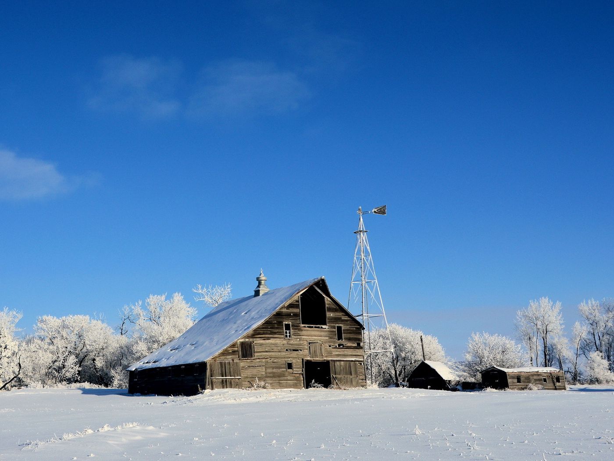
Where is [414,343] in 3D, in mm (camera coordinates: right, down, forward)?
(15192, 15937, 79500)

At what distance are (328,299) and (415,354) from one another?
41.4 metres

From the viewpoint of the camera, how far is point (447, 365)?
7194 centimetres

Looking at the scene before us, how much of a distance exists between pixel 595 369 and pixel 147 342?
57.1 metres

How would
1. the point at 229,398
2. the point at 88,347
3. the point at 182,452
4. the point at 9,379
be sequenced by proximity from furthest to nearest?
the point at 88,347
the point at 9,379
the point at 229,398
the point at 182,452

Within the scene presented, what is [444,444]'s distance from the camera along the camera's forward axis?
37.6 ft

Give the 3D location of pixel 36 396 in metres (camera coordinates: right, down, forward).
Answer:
(-19.95, 12.22, 41.41)

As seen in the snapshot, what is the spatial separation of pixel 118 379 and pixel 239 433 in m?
54.2

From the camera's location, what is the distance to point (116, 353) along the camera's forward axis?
7150 cm

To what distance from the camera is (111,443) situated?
42.8 ft

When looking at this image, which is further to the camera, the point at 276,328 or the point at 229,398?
the point at 276,328

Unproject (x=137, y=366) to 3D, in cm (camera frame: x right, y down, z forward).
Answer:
(-1369, 1097, 4522)

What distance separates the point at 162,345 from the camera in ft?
209

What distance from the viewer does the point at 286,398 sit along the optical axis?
100ft

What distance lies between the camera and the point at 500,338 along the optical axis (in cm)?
7088

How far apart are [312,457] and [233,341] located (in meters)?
27.8

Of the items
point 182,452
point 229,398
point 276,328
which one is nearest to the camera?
point 182,452

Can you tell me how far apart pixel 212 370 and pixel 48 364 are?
40866 millimetres

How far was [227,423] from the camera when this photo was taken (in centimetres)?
1739

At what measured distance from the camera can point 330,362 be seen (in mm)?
41469

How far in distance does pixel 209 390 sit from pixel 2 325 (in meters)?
36.4

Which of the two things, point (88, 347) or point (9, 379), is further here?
point (88, 347)

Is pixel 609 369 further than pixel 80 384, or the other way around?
pixel 609 369
